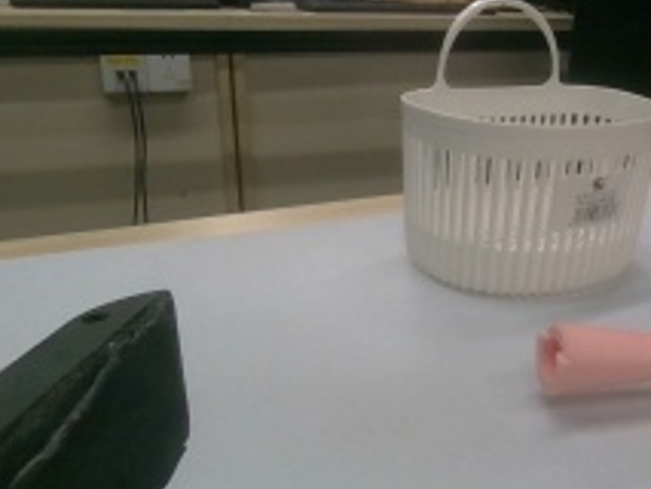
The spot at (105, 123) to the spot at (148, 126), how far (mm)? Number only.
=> 82
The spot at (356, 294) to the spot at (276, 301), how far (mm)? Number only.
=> 44
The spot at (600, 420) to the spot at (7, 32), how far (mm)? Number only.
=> 1357
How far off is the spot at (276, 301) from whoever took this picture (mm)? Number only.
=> 368
